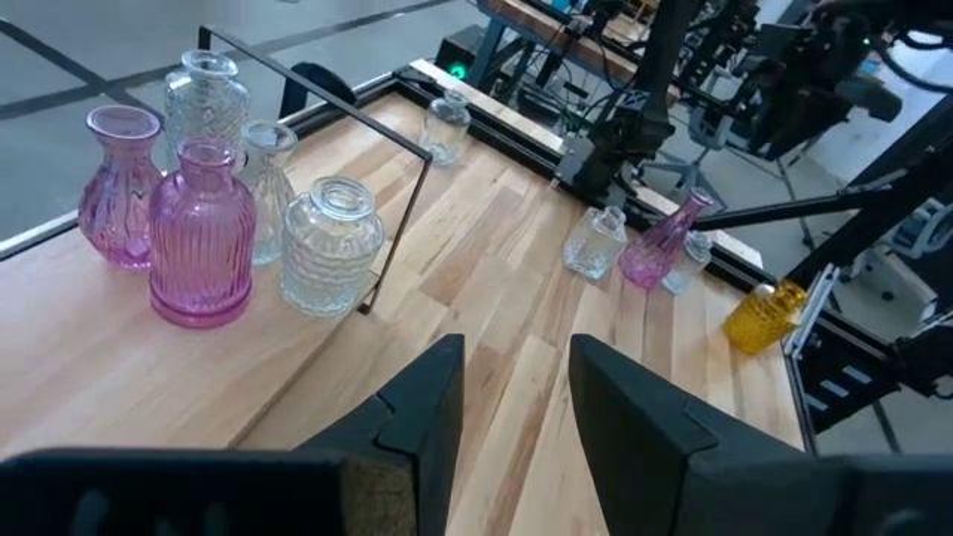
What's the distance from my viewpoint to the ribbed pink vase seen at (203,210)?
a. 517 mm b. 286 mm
b
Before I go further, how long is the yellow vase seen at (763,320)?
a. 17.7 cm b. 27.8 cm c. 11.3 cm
c
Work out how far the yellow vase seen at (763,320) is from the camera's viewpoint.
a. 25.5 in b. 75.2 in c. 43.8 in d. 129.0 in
a
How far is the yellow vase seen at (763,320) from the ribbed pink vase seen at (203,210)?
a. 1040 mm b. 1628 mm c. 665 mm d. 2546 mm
c
